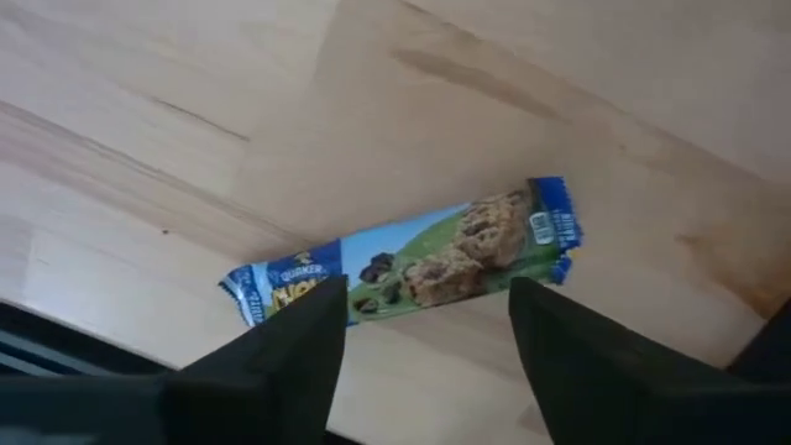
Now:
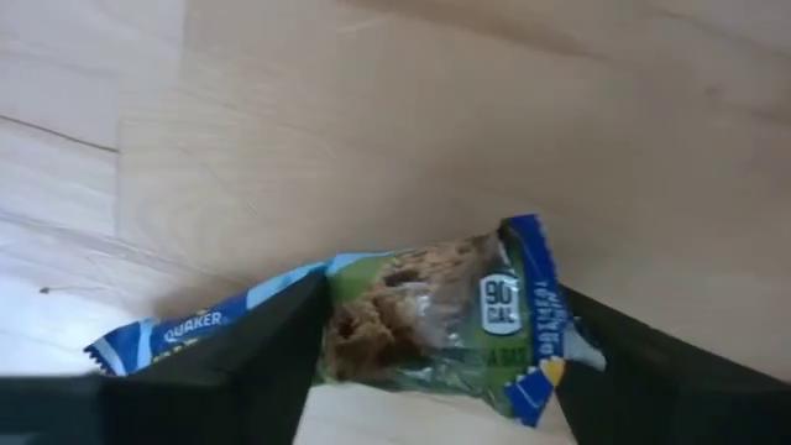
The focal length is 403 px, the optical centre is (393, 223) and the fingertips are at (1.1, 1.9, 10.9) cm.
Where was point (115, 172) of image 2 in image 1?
[242, 152]
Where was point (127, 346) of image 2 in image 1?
[247, 282]
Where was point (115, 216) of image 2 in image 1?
[233, 183]
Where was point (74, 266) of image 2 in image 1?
[192, 216]
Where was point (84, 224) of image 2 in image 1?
[210, 186]
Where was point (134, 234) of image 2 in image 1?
[243, 198]
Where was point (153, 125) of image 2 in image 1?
[278, 126]
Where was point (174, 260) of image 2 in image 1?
[268, 220]
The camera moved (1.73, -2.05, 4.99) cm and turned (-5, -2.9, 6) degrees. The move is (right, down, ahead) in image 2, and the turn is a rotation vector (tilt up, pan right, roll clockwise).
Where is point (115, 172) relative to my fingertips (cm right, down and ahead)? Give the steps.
Same point in image 1: (242, 152)
Lens distortion: small
With the camera's turn undone = (242, 152) rotated by (5, 2.9, -6) degrees = (254, 132)
Parallax in x = 254 - 115 = 139 px
Pixels from centre = 254 - 393 = -139 px
Depth = (focal length × move right - pixels from centre × move ahead) / parallax = (403 × 1.73 - (-139) × 4.99) / 139 = (697.19 - (-693.61)) / 139 = 1390.8 / 139 = 10.0 cm
Right of the camera = (x - centre x) × depth / focal length = (115 - 393) × 10.0 / 403 = -6.9 cm
Down from the camera = (y - centre y) × depth / focal length = (172 - 223) × 10.0 / 403 = -1.3 cm
From the fingertips = (right, down, depth) - fingertips = (-6.9, -1.3, 10.0) - (1.1, 1.9, 10.9) = (-8.0, -3.2, -0.9) cm
Between the fingers? no
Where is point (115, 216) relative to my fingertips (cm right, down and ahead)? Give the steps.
Same point in image 1: (233, 183)
Lens distortion: small
With the camera's turn undone = (233, 183) rotated by (5, 2.9, -6) degrees = (250, 164)
Parallax in x = 250 - 115 = 135 px
Pixels from centre = 250 - 393 = -143 px
Depth = (focal length × move right - pixels from centre × move ahead) / parallax = (403 × 1.73 - (-143) × 4.99) / 135 = (697.19 - (-713.57)) / 135 = 1410.76 / 135 = 10.5 cm
Right of the camera = (x - centre x) × depth / focal length = (115 - 393) × 10.5 / 403 = -7.2 cm
Down from the camera = (y - centre y) × depth / focal length = (216 - 223) × 10.5 / 403 = -0.2 cm
From the fingertips = (right, down, depth) - fingertips = (-7.2, -0.2, 10.5) - (1.1, 1.9, 10.9) = (-8.3, -2.1, -0.4) cm
Between the fingers? no
